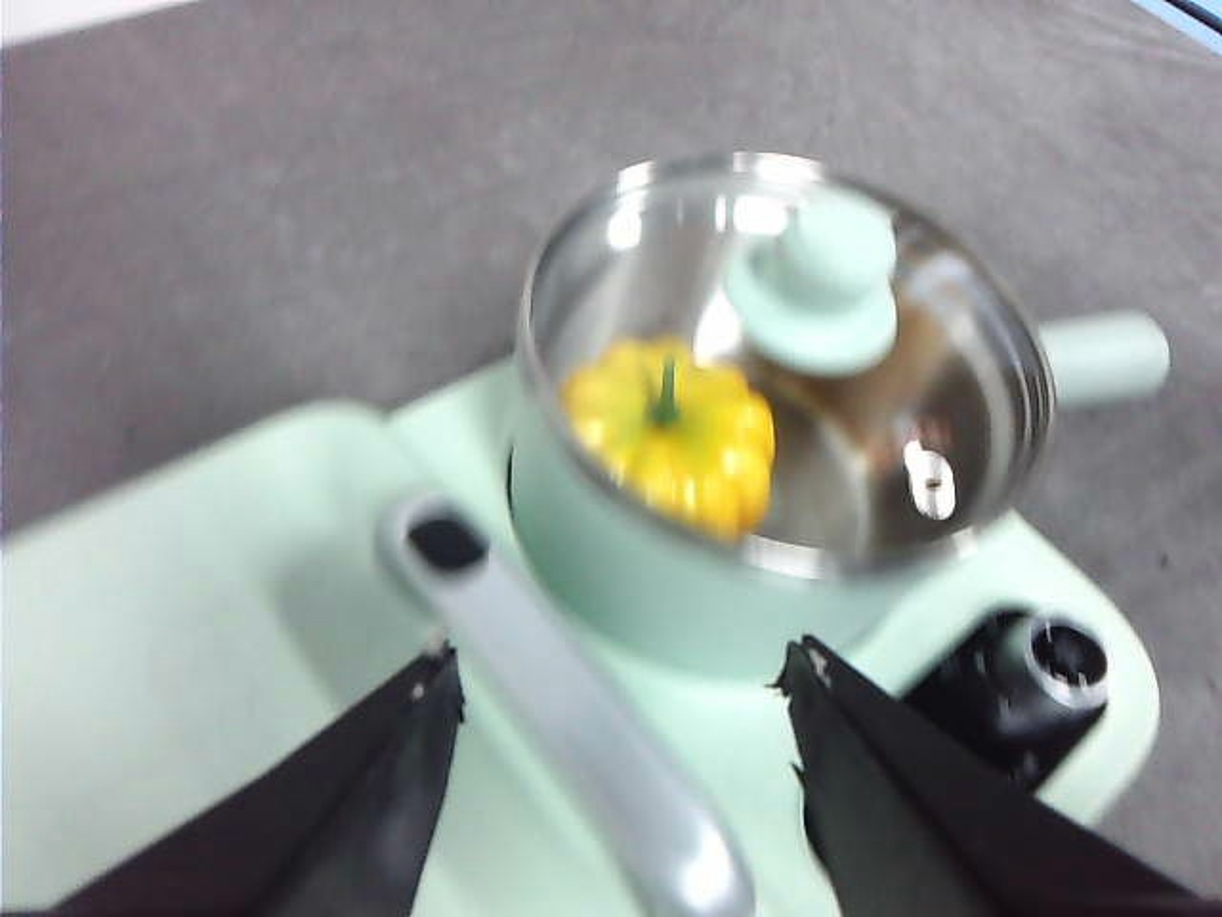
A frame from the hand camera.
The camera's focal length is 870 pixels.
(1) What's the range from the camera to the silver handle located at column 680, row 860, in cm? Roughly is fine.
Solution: About 20 cm.
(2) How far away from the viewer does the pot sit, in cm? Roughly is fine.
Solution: About 30 cm.
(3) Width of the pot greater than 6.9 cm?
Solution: Yep.
